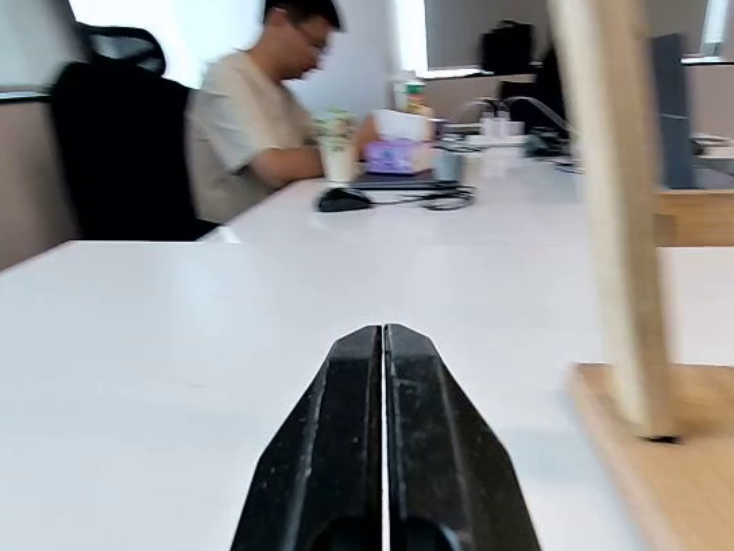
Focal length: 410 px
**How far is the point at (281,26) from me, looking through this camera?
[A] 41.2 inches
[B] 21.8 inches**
[A]

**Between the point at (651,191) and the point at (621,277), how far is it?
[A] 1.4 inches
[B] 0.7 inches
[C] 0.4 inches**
[A]

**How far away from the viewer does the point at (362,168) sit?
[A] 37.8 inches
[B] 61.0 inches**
[A]

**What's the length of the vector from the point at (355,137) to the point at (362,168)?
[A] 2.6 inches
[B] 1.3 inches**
[A]

